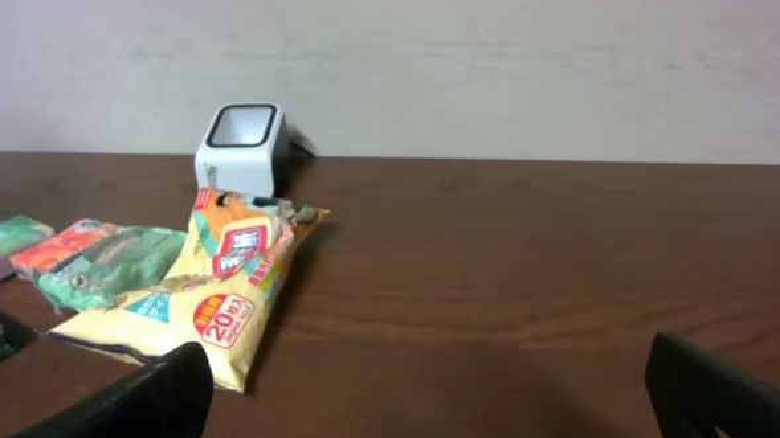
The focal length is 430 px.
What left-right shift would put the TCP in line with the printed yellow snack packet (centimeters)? 14.5 centimetres left.
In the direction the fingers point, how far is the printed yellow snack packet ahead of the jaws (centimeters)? Around 16.6 centimetres.
